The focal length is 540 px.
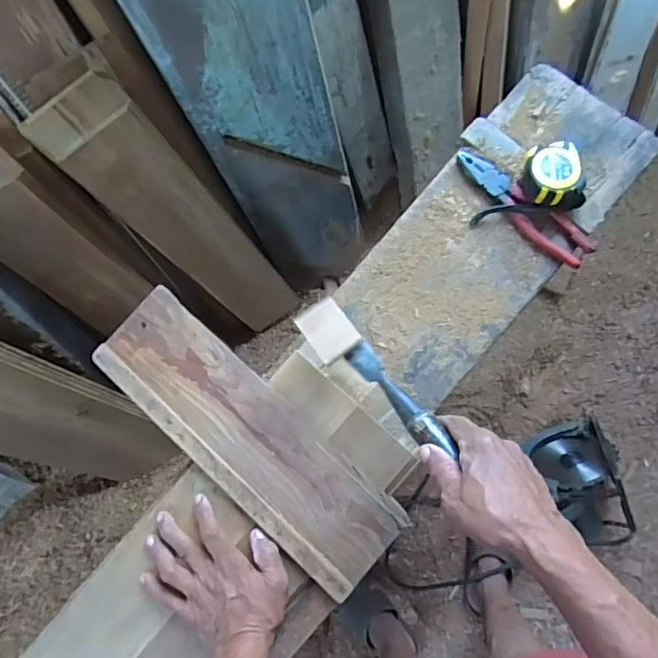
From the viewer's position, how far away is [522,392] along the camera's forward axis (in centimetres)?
117.6

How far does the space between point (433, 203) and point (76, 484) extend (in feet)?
3.013

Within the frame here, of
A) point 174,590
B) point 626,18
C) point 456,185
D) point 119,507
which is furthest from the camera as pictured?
point 119,507

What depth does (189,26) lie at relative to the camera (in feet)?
2.017

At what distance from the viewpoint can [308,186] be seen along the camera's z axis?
0.916 m

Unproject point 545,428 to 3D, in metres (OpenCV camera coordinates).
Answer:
(0.475, 0.219, 1.175)

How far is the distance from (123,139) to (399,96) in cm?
44.8

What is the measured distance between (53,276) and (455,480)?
653 mm

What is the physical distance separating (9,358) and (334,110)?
2.062 ft

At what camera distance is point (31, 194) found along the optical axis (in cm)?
68.0

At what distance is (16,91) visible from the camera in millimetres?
612

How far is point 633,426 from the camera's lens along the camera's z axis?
115.9cm

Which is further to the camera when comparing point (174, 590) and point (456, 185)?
point (456, 185)

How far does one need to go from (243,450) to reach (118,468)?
2.163ft

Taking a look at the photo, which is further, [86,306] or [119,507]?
[119,507]

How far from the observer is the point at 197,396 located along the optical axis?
0.622 metres

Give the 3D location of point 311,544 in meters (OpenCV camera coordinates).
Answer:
(-0.019, 0.234, 0.583)

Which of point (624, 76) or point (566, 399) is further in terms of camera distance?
point (566, 399)

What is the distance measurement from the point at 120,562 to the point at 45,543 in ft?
1.901

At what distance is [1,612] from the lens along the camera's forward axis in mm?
1003

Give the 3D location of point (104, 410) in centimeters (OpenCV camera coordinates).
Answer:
(-37.7, 13.7, 90.1)

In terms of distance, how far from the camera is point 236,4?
1.964 ft

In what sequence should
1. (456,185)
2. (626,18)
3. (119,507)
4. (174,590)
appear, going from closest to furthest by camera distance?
1. (174,590)
2. (456,185)
3. (626,18)
4. (119,507)
